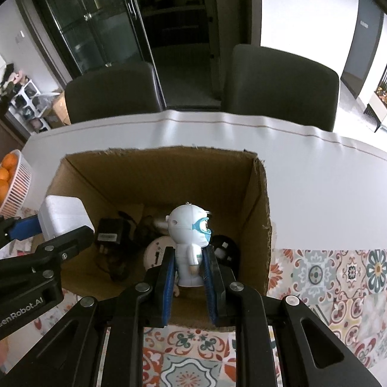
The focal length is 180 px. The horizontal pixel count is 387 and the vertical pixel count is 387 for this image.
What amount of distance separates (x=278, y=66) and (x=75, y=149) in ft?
2.082

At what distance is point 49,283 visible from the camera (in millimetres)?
62

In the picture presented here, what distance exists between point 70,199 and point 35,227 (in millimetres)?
47

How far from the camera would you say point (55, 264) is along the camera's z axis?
8.5 centimetres

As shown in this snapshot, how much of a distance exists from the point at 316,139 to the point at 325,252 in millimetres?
261

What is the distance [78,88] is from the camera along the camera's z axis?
0.442 meters

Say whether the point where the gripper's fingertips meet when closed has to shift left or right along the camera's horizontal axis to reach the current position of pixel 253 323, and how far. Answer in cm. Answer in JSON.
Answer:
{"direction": "right", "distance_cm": 2.4}

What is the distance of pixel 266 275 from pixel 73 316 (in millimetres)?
120

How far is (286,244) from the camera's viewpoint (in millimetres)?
264

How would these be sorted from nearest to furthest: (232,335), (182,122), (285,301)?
(285,301) → (232,335) → (182,122)

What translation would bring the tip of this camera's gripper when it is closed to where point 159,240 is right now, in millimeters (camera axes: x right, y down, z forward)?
(-46, 21, 125)

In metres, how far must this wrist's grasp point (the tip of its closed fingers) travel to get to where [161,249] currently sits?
0.121

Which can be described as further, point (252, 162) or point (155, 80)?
point (155, 80)

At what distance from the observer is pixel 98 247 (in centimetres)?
26.5

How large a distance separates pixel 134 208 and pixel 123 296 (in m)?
0.247

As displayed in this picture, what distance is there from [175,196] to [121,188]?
81mm

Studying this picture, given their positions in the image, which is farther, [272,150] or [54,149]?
[54,149]

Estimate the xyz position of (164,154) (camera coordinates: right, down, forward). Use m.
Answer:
(-0.028, -0.039, 0.176)

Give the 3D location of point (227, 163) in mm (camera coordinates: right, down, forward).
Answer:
(33, -29, 175)

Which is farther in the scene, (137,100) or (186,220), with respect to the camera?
(137,100)

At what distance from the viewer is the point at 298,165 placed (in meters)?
0.326

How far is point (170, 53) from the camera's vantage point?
215.7 cm

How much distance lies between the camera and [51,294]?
0.209 feet

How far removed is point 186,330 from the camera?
220 millimetres

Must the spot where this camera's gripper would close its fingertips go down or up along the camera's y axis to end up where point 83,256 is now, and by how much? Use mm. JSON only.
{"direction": "down", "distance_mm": 49}

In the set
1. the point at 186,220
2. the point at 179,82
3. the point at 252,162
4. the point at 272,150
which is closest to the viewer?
the point at 186,220

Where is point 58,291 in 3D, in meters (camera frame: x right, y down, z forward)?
(-0.072, 0.051, 0.067)
